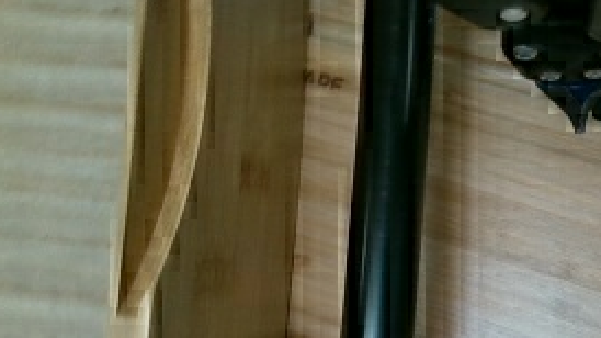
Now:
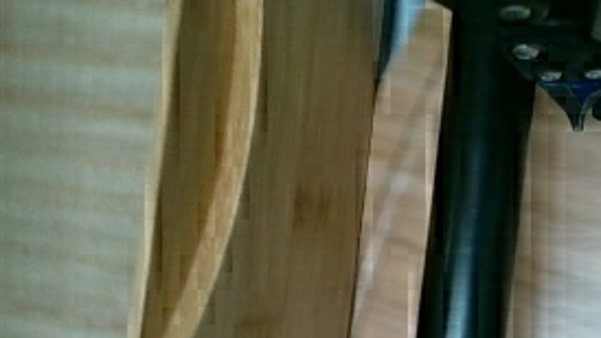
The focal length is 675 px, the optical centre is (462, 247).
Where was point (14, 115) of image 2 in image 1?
out of view
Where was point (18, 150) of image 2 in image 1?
out of view
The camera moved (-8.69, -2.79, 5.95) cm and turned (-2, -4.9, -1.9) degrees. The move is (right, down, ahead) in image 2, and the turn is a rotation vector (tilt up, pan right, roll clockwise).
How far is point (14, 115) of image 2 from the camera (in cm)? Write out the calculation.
In image 1: out of view, so can't triangulate
Depth by eye ≈ 24.4 cm
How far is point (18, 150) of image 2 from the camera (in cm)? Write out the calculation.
In image 1: out of view, so can't triangulate
Depth by eye ≈ 24.4 cm
